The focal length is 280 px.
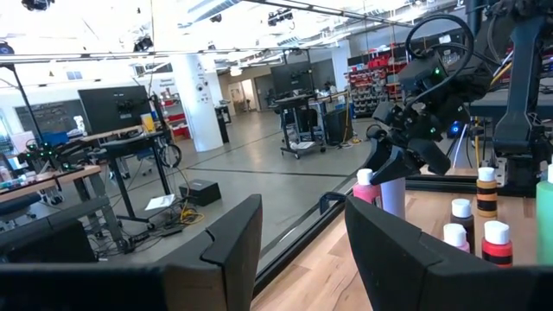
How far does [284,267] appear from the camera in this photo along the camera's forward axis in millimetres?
522

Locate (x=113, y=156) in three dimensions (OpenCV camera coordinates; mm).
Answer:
(-1534, -12, 2579)

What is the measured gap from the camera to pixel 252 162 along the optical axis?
4.108m

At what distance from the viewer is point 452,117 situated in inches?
17.09

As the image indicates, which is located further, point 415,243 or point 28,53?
point 28,53

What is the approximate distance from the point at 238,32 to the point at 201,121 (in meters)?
1.735

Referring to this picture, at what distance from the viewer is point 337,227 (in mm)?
575

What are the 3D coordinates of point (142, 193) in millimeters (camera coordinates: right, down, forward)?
(-1816, 464, 3696)

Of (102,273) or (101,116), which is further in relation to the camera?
(101,116)

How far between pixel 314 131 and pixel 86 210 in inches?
122.24

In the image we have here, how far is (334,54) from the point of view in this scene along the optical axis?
511.5 centimetres

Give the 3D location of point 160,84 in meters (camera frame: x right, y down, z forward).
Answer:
(-2.232, -1.389, 5.239)

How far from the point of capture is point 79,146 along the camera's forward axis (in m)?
2.445

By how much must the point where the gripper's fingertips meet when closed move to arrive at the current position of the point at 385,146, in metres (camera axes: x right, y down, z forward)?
(0.168, -0.038, 0.356)

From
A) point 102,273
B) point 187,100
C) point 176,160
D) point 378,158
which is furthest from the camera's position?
point 187,100

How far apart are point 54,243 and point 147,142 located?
114.2 cm

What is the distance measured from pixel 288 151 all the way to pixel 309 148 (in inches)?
12.45

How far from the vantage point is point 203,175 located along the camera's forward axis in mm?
4108

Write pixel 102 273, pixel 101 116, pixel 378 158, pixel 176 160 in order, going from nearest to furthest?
1. pixel 102 273
2. pixel 378 158
3. pixel 101 116
4. pixel 176 160

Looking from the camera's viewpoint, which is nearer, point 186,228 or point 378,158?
point 378,158

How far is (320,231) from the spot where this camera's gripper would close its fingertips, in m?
0.528

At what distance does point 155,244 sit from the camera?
2.521 meters

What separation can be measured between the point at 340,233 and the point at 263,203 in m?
2.228

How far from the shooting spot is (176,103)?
5429 mm

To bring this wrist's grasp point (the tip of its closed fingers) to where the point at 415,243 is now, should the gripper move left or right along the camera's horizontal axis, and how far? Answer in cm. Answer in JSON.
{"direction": "right", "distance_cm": 2.3}

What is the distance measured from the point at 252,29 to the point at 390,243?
552.3 cm

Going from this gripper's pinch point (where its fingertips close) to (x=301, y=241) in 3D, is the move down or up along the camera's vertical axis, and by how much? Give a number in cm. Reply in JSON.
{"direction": "down", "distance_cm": 14.9}
